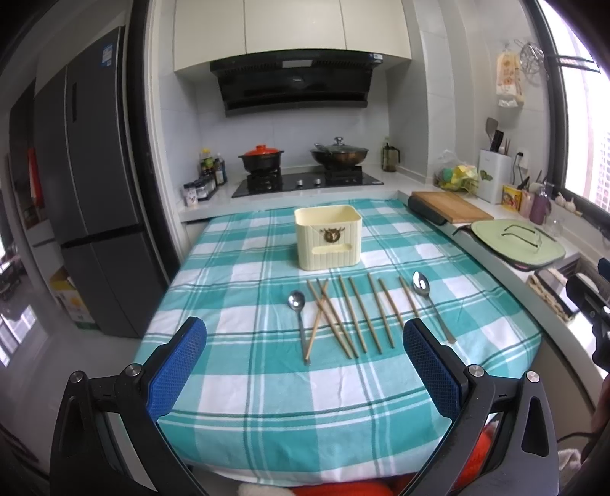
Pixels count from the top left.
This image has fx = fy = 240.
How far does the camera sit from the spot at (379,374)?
Roughly 31 cm.

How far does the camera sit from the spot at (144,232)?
Roughly 91 cm.

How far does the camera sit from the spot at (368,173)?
Roughly 132 cm.

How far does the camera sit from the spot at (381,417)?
Roughly 25 cm.

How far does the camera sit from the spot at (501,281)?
Roughly 43 cm.

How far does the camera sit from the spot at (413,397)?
Roughly 27 cm.

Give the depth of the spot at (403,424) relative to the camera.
Roughly 23 cm.

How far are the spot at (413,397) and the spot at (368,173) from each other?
Roughly 128 cm.

